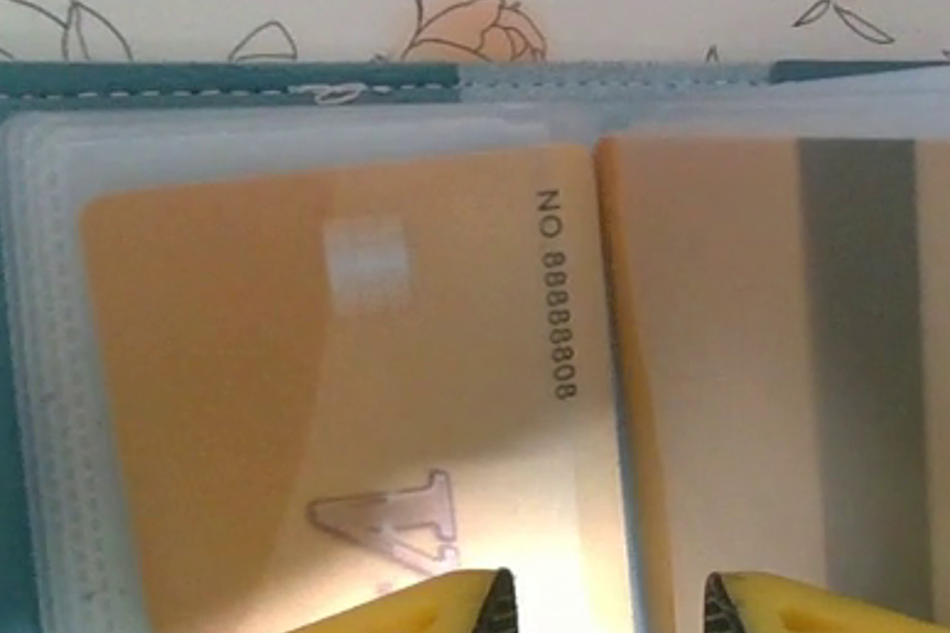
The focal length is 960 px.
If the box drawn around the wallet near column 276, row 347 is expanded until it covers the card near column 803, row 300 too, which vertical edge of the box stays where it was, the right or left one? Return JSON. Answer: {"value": "left"}
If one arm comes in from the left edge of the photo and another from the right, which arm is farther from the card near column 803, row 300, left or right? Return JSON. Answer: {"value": "left"}
